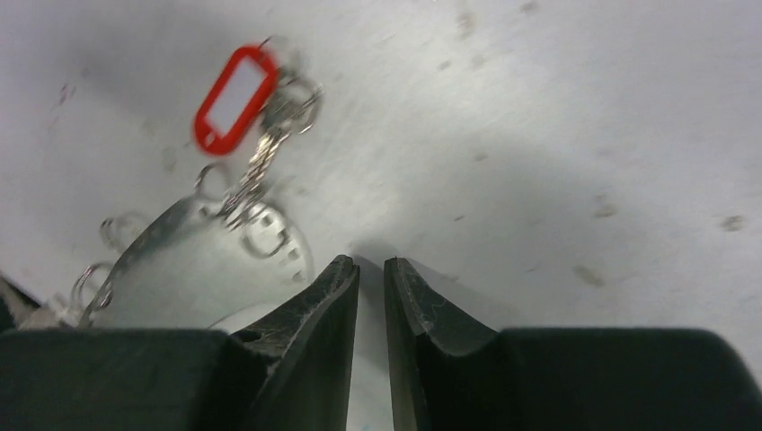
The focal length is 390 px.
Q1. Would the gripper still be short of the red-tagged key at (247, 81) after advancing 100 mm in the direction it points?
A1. No

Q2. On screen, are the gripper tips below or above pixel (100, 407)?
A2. Above

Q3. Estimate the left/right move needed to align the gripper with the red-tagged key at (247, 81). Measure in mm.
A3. 48 mm left

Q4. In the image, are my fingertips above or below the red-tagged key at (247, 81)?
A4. Below

